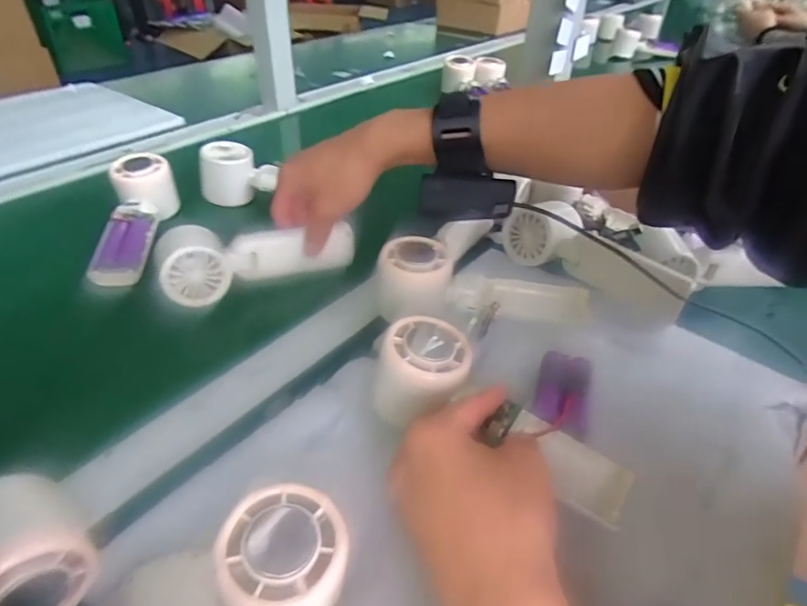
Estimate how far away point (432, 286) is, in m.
0.379
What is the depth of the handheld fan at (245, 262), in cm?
44.6
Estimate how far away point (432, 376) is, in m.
0.292
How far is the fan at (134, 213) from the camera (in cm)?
50.5
